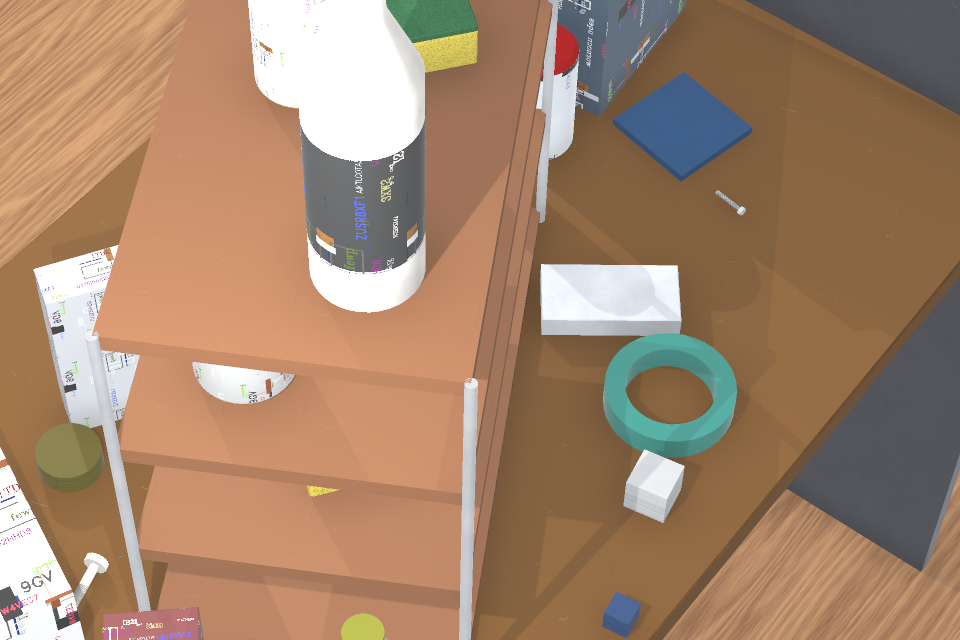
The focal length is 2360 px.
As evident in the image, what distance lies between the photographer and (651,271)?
6.663 feet

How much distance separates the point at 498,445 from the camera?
1.931 meters

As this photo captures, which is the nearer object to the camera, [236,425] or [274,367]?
[274,367]

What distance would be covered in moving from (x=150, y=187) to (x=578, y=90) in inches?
26.15

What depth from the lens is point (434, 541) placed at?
172.3cm

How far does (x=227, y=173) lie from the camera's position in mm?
1588

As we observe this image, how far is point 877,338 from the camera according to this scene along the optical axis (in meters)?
2.021

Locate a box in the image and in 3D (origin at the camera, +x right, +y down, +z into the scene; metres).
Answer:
(609,299), at (0.110, -0.017, 2.012)

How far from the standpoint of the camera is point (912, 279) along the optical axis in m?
2.060

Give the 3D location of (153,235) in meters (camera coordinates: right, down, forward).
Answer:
(-0.215, -0.056, 1.555)

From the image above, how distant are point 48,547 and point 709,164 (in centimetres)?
73.7

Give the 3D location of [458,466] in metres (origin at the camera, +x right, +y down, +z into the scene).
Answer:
(-0.015, 0.100, 1.607)

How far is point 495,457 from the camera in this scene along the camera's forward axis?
6.311ft

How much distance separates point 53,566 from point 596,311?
53.9 cm

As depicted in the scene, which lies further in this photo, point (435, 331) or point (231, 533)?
point (231, 533)

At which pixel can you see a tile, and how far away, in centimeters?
[682,126], 215.1 centimeters

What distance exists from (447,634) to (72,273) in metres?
0.403

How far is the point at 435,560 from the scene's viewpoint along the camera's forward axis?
1713 mm

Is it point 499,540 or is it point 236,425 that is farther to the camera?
point 499,540
